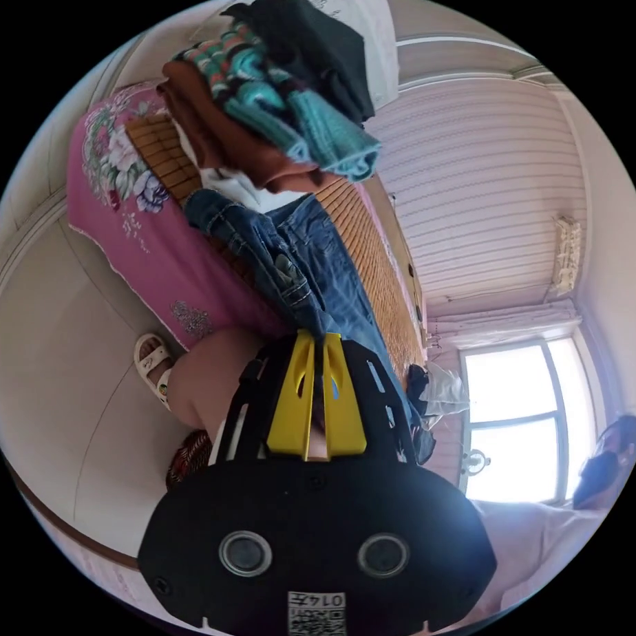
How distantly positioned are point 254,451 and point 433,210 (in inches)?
98.77

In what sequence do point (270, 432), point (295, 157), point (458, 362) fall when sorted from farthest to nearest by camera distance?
point (458, 362), point (295, 157), point (270, 432)

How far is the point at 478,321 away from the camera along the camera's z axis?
232.3 centimetres

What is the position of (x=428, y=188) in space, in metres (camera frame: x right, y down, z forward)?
(1.168, -1.413, 1.612)

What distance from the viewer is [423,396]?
98.3 cm

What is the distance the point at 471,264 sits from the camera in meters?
2.027

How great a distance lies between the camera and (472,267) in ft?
6.708

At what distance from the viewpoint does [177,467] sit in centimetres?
47.8

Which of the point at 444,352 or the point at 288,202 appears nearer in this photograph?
the point at 288,202

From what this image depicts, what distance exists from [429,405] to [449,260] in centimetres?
204.1

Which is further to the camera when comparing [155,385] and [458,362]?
[458,362]

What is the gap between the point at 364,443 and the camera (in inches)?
2.30

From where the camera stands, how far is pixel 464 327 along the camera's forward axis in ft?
7.938

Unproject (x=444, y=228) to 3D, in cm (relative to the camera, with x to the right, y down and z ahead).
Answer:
(149.3, -108.4, 186.4)

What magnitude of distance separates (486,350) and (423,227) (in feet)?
6.895

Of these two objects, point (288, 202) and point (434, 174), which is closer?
point (288, 202)

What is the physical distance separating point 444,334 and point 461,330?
28.2 centimetres

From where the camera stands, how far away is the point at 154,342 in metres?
0.552

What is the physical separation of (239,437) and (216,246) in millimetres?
286

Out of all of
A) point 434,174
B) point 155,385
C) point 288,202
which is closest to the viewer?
point 288,202

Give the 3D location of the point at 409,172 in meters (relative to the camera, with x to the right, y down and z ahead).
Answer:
(0.935, -1.548, 1.564)

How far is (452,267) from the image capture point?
2177mm

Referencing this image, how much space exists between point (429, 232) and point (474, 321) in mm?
1555
